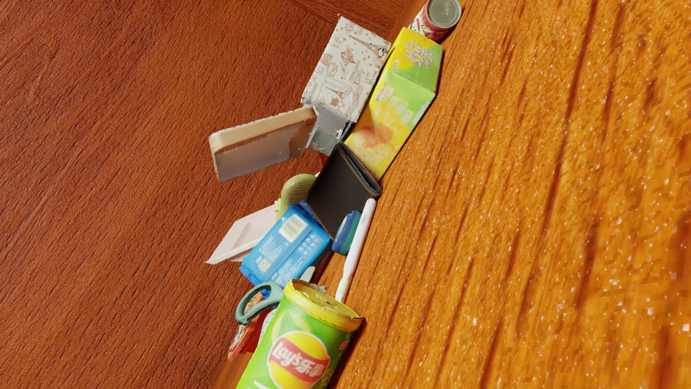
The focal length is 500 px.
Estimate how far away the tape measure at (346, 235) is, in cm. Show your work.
Edges: (357, 209), (340, 254)
True size ≈ 6.1 cm
Size in the image = sqrt((357 - 340)^2 + (254 - 209)^2) = 48 px
Distance = focal length * true size / size in the image = 500 * 6.1 / 48 = 63.5 cm
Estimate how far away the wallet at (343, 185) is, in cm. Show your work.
Edges: (314, 214), (365, 167)
True size ≈ 9.5 cm
Size in the image = sqrt((365 - 314)^2 + (214 - 167)^2) = 69 px
Distance = focal length * true size / size in the image = 500 * 9.5 / 69 = 68.8 cm
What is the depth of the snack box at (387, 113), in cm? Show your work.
Edges: (430, 39), (366, 168)
True size ≈ 20.5 cm
Size in the image = sqrt((430 - 366)^2 + (168 - 39)^2) = 144 px
Distance = focal length * true size / size in the image = 500 * 20.5 / 144 = 71.2 cm
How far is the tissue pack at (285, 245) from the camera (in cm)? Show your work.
Edges: (314, 219), (254, 286)
True size ≈ 14.0 cm
Size in the image = sqrt((314 - 254)^2 + (286 - 219)^2) = 90 px
Distance = focal length * true size / size in the image = 500 * 14.0 / 90 = 77.8 cm
